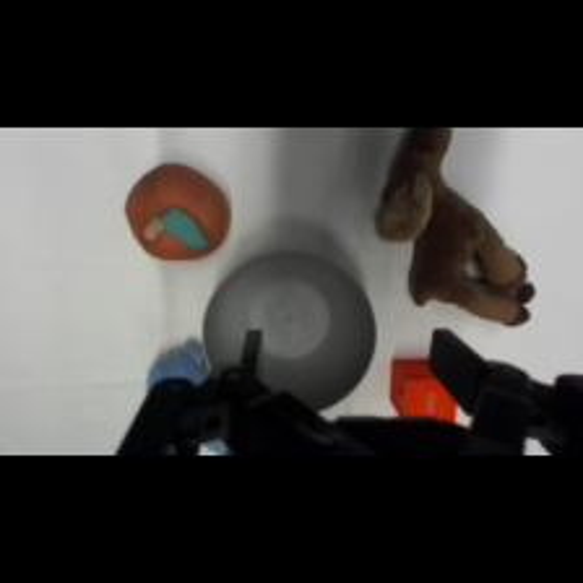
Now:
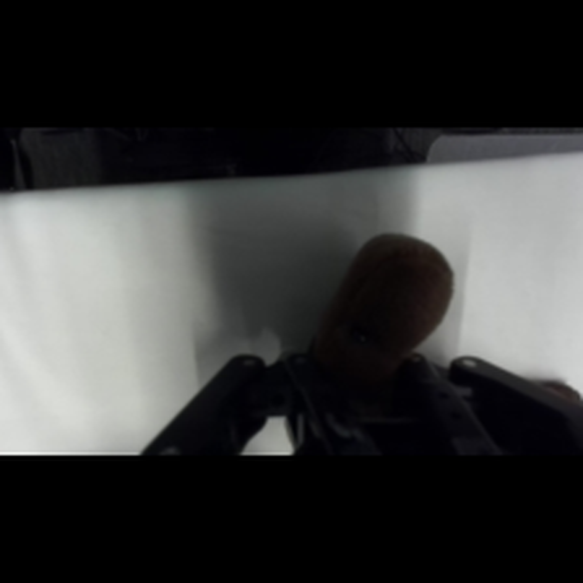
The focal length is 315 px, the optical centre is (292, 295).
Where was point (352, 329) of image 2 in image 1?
[403, 161]
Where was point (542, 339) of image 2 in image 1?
[492, 203]
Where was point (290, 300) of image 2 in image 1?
[373, 166]
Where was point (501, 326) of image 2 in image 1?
[471, 193]
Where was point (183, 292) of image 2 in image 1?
[329, 156]
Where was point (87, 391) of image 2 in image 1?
[280, 197]
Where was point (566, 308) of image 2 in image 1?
[505, 188]
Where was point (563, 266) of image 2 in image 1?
[505, 166]
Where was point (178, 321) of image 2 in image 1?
[324, 169]
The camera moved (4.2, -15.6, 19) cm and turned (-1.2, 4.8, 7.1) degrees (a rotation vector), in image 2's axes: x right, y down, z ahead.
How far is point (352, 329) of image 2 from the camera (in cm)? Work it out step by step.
Same point in image 1: (403, 161)
Lens distortion: small
With the camera's turn undone = (403, 161) rotated by (1.2, -4.8, -7.1) degrees = (358, 145)
Shift in y = 145 - 329 = -184 px
Pixels from centre = 145 - 295 = -150 px
Depth = (focal length * move down - pixels from centre * move ahead) / shift = (315 * (-15.6) - (-150) * 19) / (-184) = (-4914 - (-2850)) / (-184) = -2064 / (-184) = 11.2 cm
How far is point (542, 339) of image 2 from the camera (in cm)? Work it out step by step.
Same point in image 1: (492, 203)
Lens distortion: small
With the camera's turn undone = (492, 203) rotated by (1.2, -4.8, -7.1) degrees = (446, 179)
Shift in y = 179 - 339 = -160 px
Pixels from centre = 179 - 295 = -116 px
Depth = (focal length * move down - pixels from centre * move ahead) / shift = (315 * (-15.6) - (-116) * 19) / (-160) = (-4914 - (-2204)) / (-160) = -2710 / (-160) = 16.9 cm
